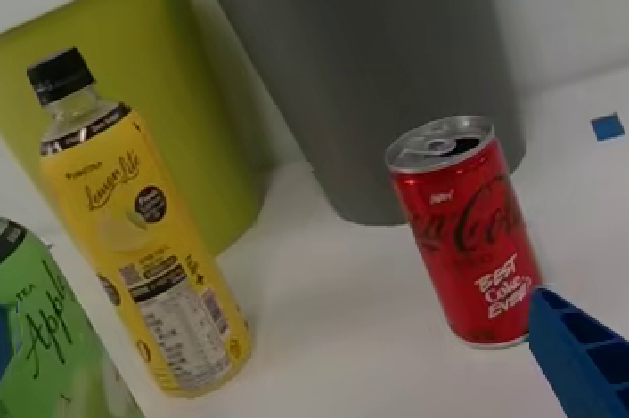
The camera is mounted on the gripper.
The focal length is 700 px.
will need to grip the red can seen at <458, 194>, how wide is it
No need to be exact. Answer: 5 cm
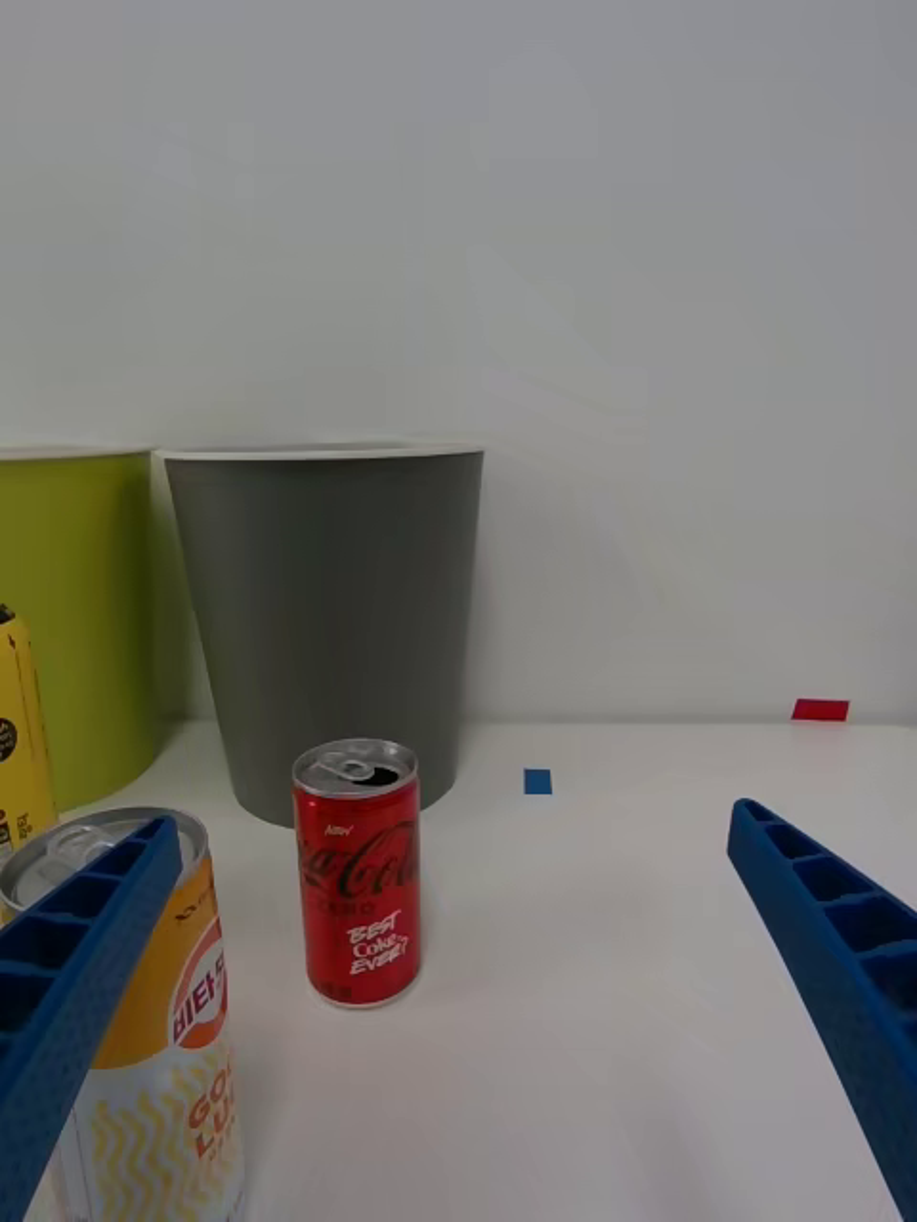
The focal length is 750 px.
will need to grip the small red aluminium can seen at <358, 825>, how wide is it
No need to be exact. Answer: 5 cm
